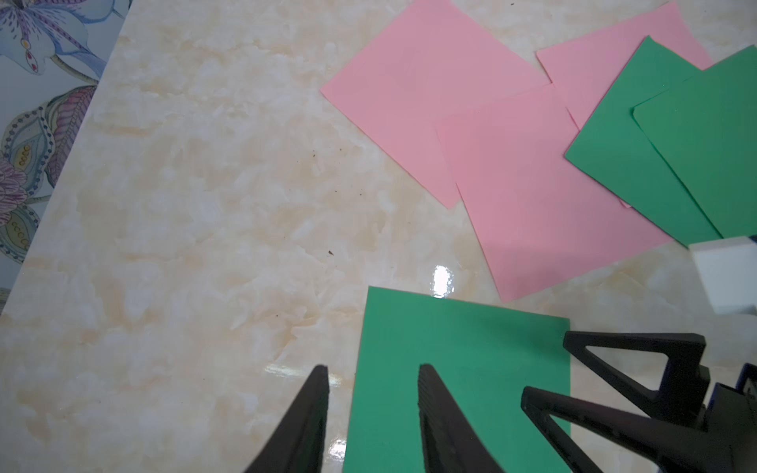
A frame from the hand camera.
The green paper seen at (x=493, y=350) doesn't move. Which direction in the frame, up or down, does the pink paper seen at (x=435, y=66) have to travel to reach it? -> down
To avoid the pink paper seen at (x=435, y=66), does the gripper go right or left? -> left
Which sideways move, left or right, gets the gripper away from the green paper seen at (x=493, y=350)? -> left
